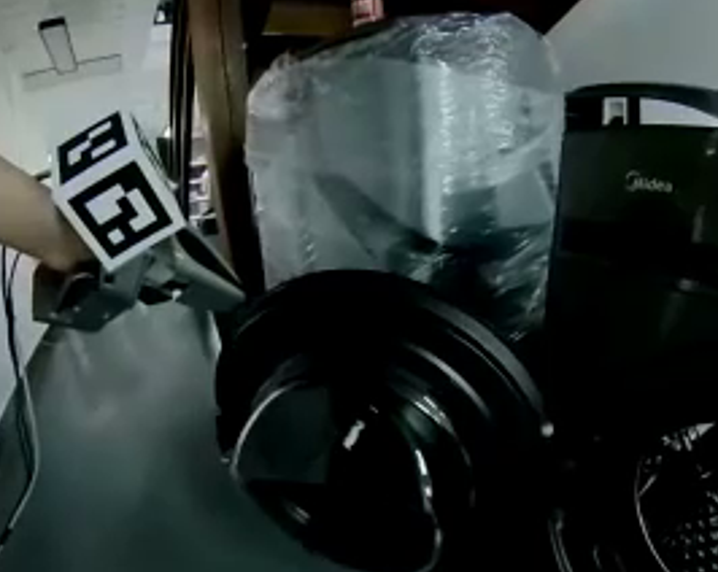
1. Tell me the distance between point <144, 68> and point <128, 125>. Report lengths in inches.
205.8 in
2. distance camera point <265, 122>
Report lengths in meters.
0.926 m
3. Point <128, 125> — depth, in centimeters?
26.2 cm
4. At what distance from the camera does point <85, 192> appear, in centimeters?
24.9 cm
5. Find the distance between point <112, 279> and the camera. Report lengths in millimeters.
289 mm
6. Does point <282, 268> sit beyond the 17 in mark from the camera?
Yes
